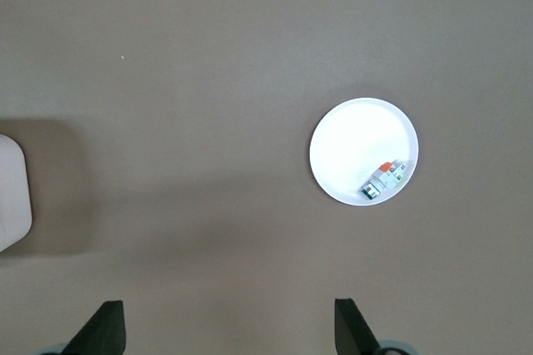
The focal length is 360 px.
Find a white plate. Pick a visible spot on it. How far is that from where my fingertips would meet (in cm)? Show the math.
Where the fingertips would meet: at (229, 306), depth ≈ 16.4 cm
White plate: at (364, 133), depth ≈ 61.6 cm
Ahead = object depth − fingertip depth = 61.6 − 16.4 = 45.2 cm
Right of the fingertips ≈ 20.4 cm
Down from the fingertips ≈ -13.5 cm
Total distance = √(ahead² + right² + down²) = √(45.2² + 20.4² + (-13.5)²) = 51.4 cm
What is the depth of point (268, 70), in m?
0.608
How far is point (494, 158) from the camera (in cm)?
62.2
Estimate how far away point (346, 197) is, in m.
0.628
